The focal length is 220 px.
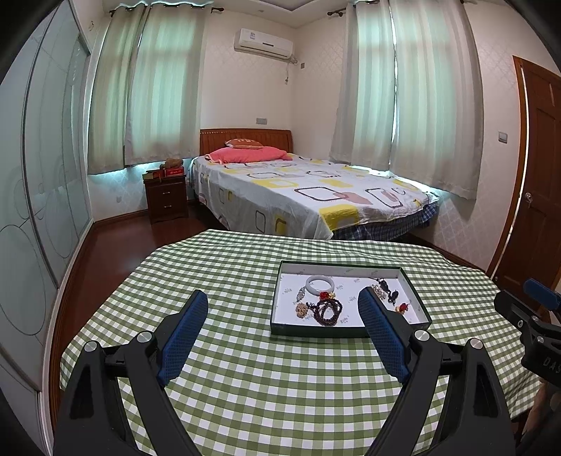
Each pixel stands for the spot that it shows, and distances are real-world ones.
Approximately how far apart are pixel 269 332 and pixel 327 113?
266.7cm

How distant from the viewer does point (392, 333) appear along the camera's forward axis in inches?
3.04

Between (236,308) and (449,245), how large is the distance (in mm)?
1948

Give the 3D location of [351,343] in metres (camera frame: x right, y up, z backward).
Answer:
(0.128, -0.204, -0.350)

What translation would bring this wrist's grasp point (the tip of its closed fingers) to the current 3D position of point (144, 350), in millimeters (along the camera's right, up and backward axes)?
(-54, -11, 69)

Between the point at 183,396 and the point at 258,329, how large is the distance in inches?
7.59

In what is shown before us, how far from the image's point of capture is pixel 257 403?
0.794 feet

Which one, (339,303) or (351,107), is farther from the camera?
(351,107)

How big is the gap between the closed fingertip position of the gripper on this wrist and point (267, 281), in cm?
40.0

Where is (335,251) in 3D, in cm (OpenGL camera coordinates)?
(17.1, -5.5, -68.8)

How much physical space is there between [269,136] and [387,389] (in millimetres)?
3026

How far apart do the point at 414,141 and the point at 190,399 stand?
2.126 m

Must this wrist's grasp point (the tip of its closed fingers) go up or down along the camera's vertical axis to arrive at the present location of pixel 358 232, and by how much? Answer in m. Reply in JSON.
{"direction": "up", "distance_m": 0.046}

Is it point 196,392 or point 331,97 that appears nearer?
point 196,392

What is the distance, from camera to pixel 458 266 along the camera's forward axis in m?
0.648

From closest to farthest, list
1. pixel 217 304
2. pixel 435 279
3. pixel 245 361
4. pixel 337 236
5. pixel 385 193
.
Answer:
pixel 245 361 → pixel 217 304 → pixel 435 279 → pixel 337 236 → pixel 385 193

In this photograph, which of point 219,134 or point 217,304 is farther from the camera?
point 219,134

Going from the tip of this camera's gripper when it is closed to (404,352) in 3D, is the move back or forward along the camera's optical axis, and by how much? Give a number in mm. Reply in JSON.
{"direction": "back", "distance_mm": 64}

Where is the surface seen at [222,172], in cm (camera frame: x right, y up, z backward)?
(-46.7, 47.9, -157.9)

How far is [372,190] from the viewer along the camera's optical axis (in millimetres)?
1276

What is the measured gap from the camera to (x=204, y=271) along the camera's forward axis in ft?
1.767

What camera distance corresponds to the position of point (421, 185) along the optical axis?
1616mm

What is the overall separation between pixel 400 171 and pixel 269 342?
1.946 m

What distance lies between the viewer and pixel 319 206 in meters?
0.861

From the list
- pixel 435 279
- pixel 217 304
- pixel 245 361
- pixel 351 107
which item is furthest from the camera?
pixel 351 107

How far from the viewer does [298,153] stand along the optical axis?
115.85 inches

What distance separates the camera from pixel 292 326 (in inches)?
13.86
